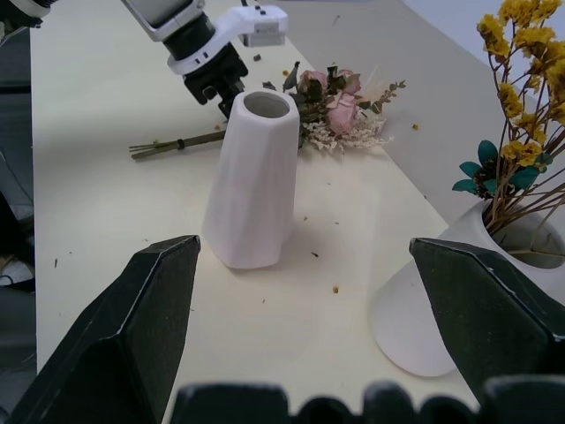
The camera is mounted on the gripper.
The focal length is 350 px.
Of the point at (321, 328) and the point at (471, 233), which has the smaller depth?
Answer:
The point at (471, 233).
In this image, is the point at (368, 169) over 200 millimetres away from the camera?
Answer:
Yes.
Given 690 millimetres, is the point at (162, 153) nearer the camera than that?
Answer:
Yes.
